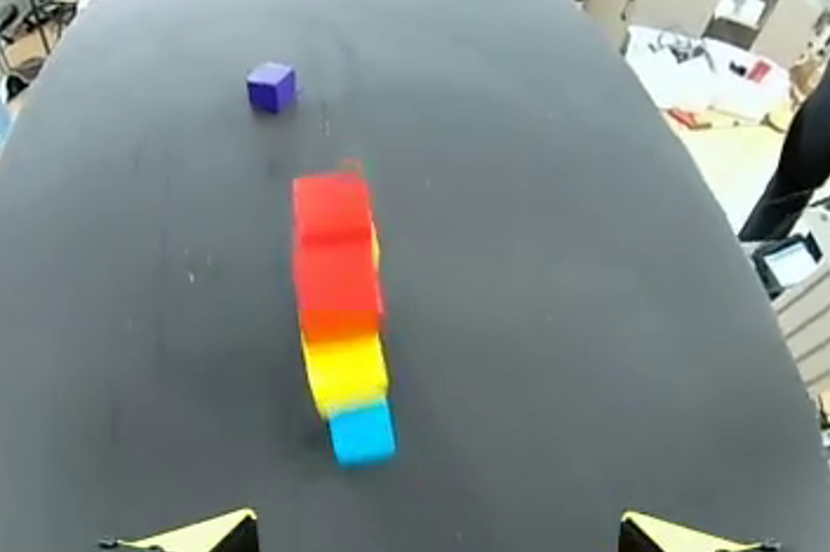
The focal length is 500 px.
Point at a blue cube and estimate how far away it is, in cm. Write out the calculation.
Pixel: (363, 440)
Edge pixels: (332, 442), (391, 427)
Span in pixels = sqrt((391 - 332)^2 + (442 - 427)^2) = 61 px
Real span: about 3.1 cm
Distance = focal length * real span / span in pixels = 500 * 3.1 / 61 = 25.4 cm
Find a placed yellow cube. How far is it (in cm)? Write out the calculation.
Pixel: (349, 374)
Edge pixels: (308, 379), (384, 364)
Span in pixels = sqrt((384 - 308)^2 + (379 - 364)^2) = 77 px
Real span: about 3.1 cm
Distance = focal length * real span / span in pixels = 500 * 3.1 / 77 = 20.1 cm
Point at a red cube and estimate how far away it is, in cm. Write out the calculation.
Pixel: (337, 287)
Edge pixels: (331, 245), (344, 336)
Span in pixels = sqrt((344 - 331)^2 + (336 - 245)^2) = 92 px
Real span: about 3.5 cm
Distance = focal length * real span / span in pixels = 500 * 3.5 / 92 = 19.0 cm
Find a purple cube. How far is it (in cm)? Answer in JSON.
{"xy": [269, 83], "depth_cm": 34.5}
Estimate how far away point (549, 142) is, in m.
0.395
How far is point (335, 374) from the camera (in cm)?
19.1
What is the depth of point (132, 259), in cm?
29.8
